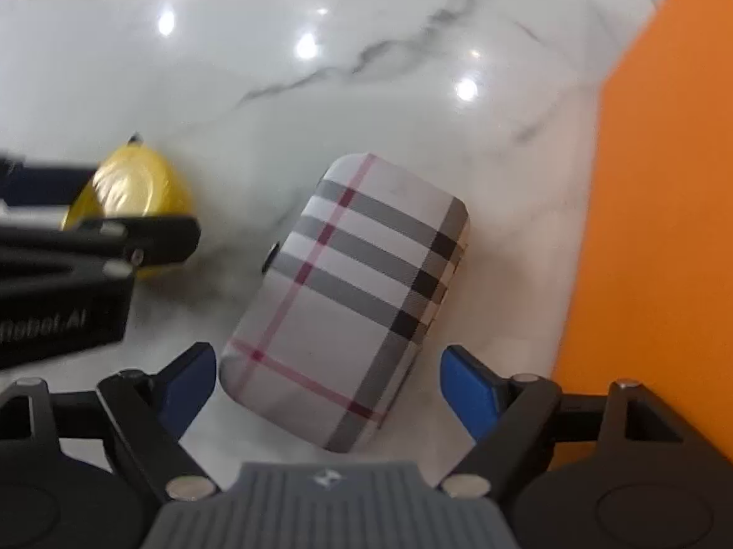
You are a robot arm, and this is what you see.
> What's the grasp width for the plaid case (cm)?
5.7 centimetres
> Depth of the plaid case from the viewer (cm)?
14.0 centimetres
